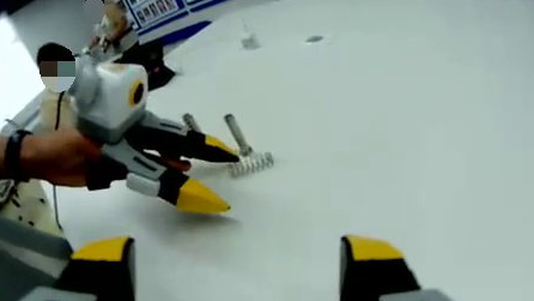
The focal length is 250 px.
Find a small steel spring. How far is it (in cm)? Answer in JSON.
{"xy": [254, 163], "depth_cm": 29.2}
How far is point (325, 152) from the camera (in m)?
0.26
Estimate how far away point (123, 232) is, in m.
0.28
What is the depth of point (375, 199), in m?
0.19
